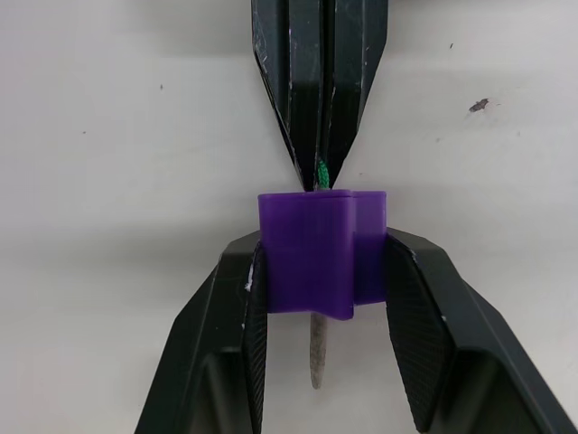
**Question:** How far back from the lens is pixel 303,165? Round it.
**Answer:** 9cm

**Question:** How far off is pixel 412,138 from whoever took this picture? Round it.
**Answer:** 11cm

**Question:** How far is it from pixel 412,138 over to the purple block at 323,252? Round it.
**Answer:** 5cm

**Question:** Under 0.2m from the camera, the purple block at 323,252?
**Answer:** yep

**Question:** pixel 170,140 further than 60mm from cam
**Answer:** yep

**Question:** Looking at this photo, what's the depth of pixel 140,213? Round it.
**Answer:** 10cm

